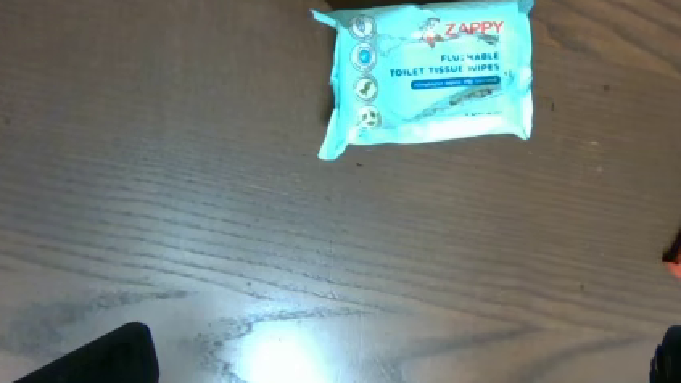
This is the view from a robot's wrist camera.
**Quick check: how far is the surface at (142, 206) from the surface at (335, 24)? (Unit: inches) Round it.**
approximately 6 inches

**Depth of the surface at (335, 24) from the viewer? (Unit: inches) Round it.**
approximately 10 inches

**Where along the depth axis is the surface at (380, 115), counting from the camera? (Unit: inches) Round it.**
approximately 11 inches

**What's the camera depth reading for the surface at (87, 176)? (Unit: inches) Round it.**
approximately 12 inches

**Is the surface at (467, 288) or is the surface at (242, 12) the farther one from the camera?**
the surface at (467, 288)

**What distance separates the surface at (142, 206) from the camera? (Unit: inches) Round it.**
approximately 12 inches

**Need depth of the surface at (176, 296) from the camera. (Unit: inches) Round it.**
approximately 12 inches

